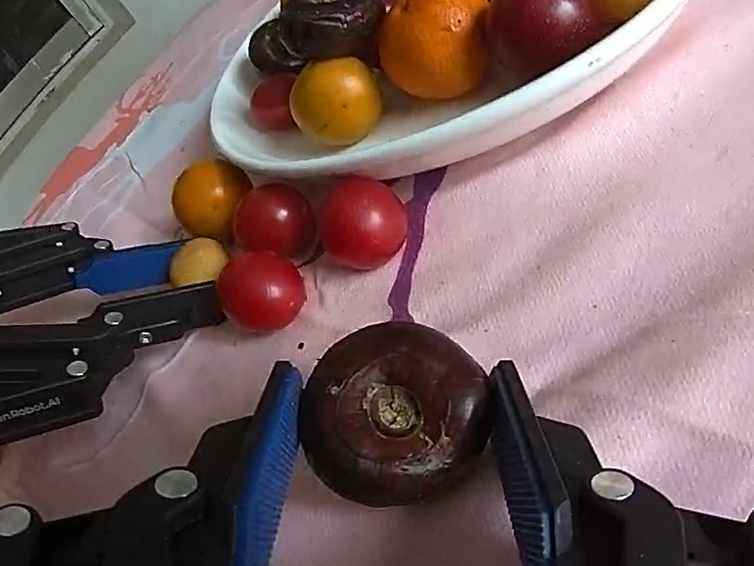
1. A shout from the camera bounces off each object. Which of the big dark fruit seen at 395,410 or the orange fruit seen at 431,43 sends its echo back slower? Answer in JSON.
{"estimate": "the orange fruit"}
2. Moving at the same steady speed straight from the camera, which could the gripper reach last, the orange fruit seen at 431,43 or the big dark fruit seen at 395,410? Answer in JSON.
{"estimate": "the orange fruit"}
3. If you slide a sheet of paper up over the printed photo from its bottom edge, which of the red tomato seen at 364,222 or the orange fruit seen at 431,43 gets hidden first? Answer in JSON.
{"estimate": "the red tomato"}
